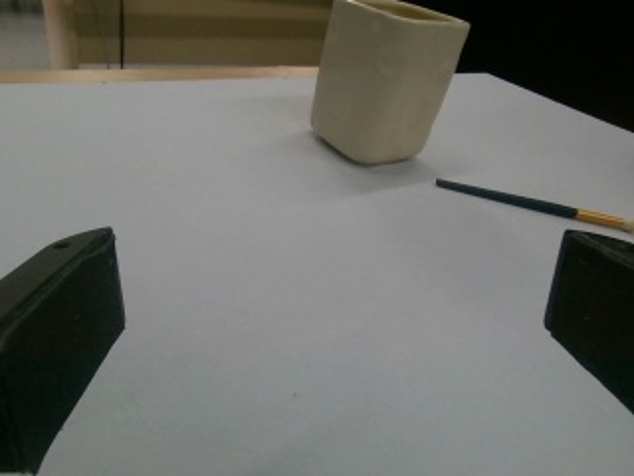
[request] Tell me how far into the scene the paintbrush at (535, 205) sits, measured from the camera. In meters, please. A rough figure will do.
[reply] 0.34 m
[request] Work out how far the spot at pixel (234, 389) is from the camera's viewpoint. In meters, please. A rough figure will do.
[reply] 0.16 m
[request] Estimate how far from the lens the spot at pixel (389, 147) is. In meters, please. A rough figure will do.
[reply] 0.34 m
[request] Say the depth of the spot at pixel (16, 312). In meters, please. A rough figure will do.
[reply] 0.06 m
